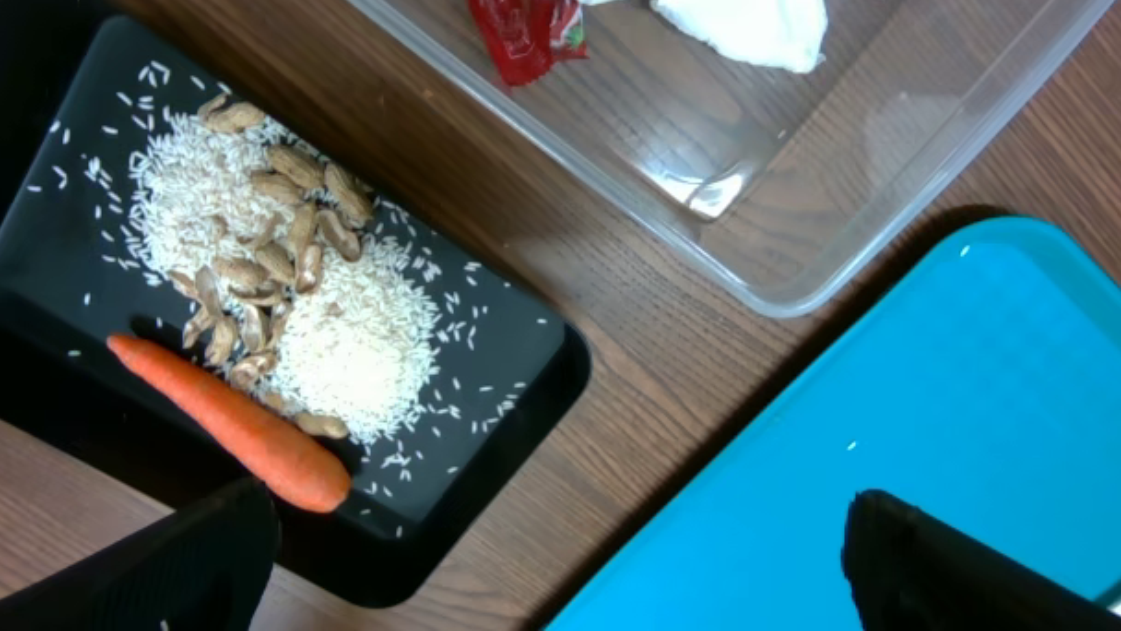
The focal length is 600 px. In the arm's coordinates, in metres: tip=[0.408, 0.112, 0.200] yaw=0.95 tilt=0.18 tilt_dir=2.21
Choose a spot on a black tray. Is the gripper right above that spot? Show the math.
Black tray: at (63, 50)
Spot straight below the gripper: (538, 248)
Offset right in the image ≈ -0.199 m
Offset up in the image ≈ 0.088 m
Image right, in the arm's axes = (cos(yaw), sin(yaw)) = (cos(0.95), sin(0.95)) = (0.582, 0.813)
Image up, in the arm's axes = (-sin(yaw), cos(yaw)) = (-0.813, 0.582)
Move = offset right × image right + offset up × image up = -0.199 × (0.582, 0.813) + 0.088 × (-0.813, 0.582) = (-0.187, -0.111) m
Target = tip + move = (0.408, 0.112) + (-0.187, -0.111) = (0.221, 0.001) m
Distance to move = √((-0.187)² + (-0.111)²) = 0.217 m
Lined up (within 0.02 m)? 0.217 ≥ 0.02, so no
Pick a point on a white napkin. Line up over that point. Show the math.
White napkin: at (751, 10)
Spot straight below the gripper: (538, 248)
Offset right in the image ≈ 0.090 m
Offset up in the image ≈ 0.105 m
Image right, in the arm's axes = (cos(yaw), sin(yaw)) = (cos(0.95), sin(0.95)) = (0.582, 0.813)
Image up, in the arm's axes = (-sin(yaw), cos(yaw)) = (-0.813, 0.582)
Move = offset right × image right + offset up × image up = 0.090 × (0.582, 0.813) + 0.105 × (-0.813, 0.582) = (-0.033, 0.134) m
Target = tip + move = (0.408, 0.112) + (-0.033, 0.134) = (0.375, 0.246) m
Distance to move = √((-0.033)² + 0.134²) = 0.138 m
Lined up before the move (within 0.02 m)? 0.138 ≥ 0.02, so no
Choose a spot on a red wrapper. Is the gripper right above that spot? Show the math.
Red wrapper: at (530, 23)
Spot straight below the gripper: (538, 248)
Offset right in the image ≈ -0.003 m
Offset up in the image ≈ 0.095 m
Image right, in the arm's axes = (cos(yaw), sin(yaw)) = (cos(0.95), sin(0.95)) = (0.582, 0.813)
Image up, in the arm's axes = (-sin(yaw), cos(yaw)) = (-0.813, 0.582)
Move = offset right × image right + offset up × image up = -0.003 × (0.582, 0.813) + 0.095 × (-0.813, 0.582) = (-0.079, 0.053) m
Target = tip + move = (0.408, 0.112) + (-0.079, 0.053) = (0.329, 0.165) m
Distance to move = √((-0.079)² + 0.053²) = 0.095 m
Lined up (within 0.02 m)? 0.095 ≥ 0.02, so no
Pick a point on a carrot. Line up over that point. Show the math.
Carrot: at (284, 456)
Spot straight below the gripper: (538, 248)
Offset right in the image ≈ -0.126 m
Offset up in the image ≈ -0.100 m
Image right, in the arm's axes = (cos(yaw), sin(yaw)) = (cos(0.95), sin(0.95)) = (0.582, 0.813)
Image up, in the arm's axes = (-sin(yaw), cos(yaw)) = (-0.813, 0.582)
Move = offset right × image right + offset up × image up = -0.126 × (0.582, 0.813) + (-0.100) × (-0.813, 0.582) = (0.008, -0.161) m
Target = tip + move = (0.408, 0.112) + (0.008, -0.161) = (0.416, -0.049) m
Distance to move = √(0.008² + (-0.161)²) = 0.161 m
Lined up before the move (within 0.02 m)? 0.161 ≥ 0.02, so no
